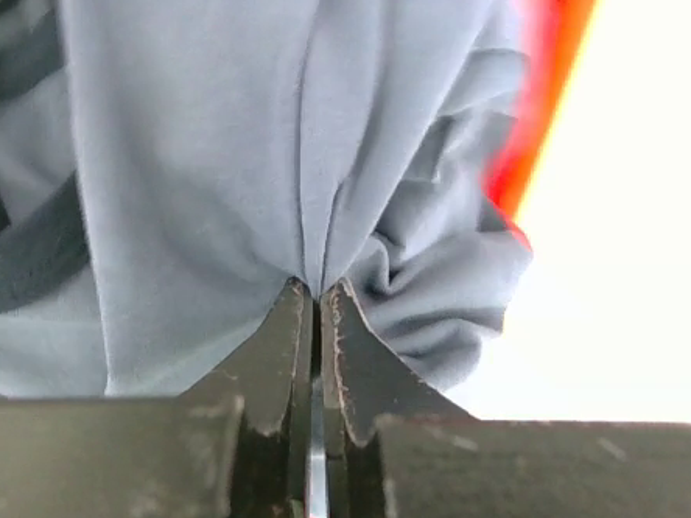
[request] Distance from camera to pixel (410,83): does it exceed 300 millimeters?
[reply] nope
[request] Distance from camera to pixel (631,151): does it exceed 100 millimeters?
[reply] yep
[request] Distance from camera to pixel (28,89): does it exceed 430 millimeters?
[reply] nope
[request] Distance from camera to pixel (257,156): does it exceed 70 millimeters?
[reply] yep
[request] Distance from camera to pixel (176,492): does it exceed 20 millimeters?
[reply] yep
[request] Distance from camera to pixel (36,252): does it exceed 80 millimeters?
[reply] yep
